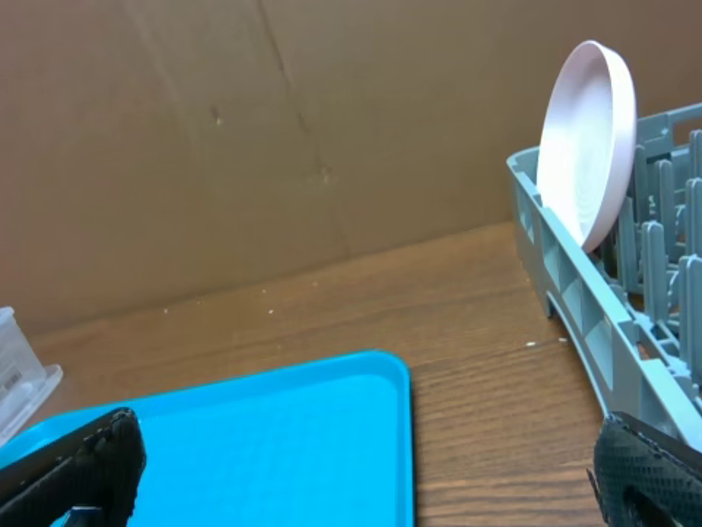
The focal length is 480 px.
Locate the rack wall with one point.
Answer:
[606,337]

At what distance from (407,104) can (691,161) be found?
0.29 meters

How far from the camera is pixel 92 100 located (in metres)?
0.60

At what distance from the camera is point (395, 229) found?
0.63m

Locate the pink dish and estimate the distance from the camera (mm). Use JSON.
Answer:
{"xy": [588, 139], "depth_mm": 414}

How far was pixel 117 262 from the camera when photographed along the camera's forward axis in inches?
27.87

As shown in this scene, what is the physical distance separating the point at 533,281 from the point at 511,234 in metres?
0.13

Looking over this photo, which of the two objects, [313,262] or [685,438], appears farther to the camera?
[313,262]

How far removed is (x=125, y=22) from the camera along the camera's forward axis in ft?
1.80

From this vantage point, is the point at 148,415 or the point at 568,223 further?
the point at 148,415

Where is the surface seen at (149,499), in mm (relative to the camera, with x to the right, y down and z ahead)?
(-153, 180, 366)

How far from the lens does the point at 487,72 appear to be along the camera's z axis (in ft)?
1.73

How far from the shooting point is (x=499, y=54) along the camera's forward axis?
1.700 feet

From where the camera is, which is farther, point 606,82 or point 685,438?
point 606,82

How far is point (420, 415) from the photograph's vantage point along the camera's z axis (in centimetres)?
35.6

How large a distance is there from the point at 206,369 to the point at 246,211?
8.78 inches

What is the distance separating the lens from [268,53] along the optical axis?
54.7 centimetres

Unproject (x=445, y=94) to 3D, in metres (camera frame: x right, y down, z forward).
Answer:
(0.110, -0.196, 0.544)

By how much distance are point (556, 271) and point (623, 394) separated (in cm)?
14.0
